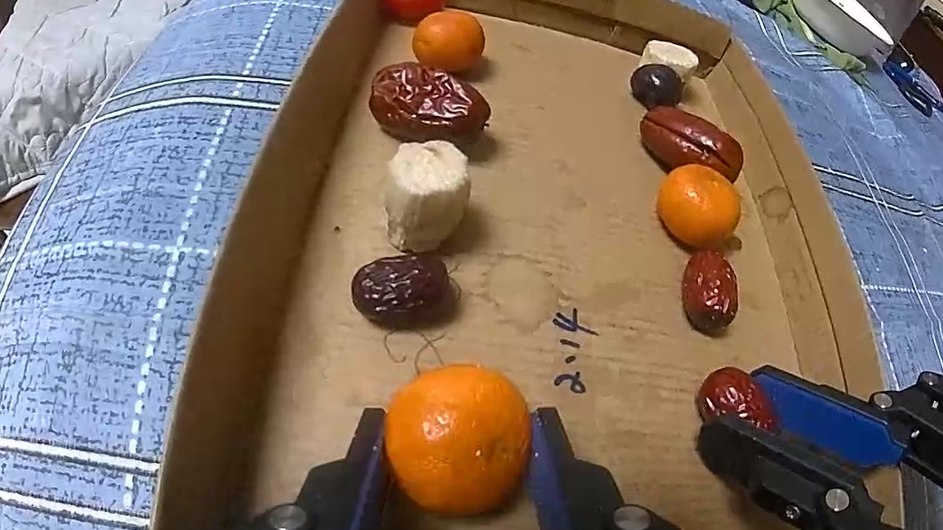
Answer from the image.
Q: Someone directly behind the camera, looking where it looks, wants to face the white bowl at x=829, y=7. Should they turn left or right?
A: right
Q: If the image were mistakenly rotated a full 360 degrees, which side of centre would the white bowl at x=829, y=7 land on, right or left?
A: right
